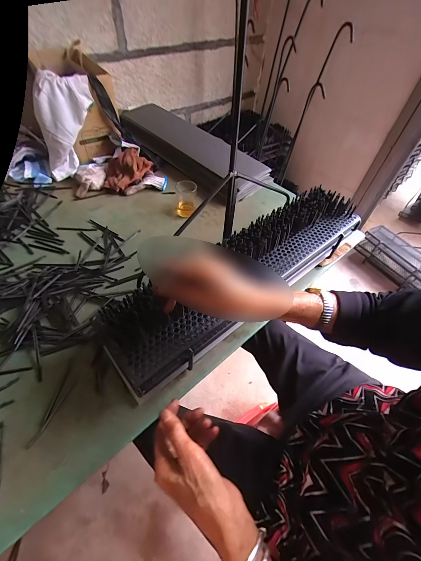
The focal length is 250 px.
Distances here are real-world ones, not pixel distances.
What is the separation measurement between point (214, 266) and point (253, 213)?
472mm

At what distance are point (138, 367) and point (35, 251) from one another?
44.4cm

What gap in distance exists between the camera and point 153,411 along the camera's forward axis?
1.350 ft

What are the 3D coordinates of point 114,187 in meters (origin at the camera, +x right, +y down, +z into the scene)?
(-0.289, -0.278, 0.762)

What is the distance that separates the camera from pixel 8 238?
2.062ft

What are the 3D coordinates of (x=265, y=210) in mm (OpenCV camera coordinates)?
(167, -213, 775)

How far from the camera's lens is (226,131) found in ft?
4.06

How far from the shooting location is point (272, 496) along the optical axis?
37.0 cm

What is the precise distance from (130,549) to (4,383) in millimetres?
679

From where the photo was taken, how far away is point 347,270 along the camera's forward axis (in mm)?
1436

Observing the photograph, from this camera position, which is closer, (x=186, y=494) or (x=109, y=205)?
(x=186, y=494)

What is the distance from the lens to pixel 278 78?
123.7cm

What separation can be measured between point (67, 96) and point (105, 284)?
53.7cm

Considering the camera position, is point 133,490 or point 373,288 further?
point 373,288

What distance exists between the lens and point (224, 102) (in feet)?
4.78

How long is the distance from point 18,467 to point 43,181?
753 millimetres

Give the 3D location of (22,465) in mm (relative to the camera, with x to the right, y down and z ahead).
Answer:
(-266, 262, 359)

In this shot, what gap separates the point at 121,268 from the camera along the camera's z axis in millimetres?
594

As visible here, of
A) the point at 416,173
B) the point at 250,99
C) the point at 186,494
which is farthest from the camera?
the point at 416,173

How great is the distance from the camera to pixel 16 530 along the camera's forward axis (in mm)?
317

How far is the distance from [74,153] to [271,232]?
69.0cm

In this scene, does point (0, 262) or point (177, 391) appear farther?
point (0, 262)

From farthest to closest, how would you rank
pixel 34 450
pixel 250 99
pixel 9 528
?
pixel 250 99
pixel 34 450
pixel 9 528
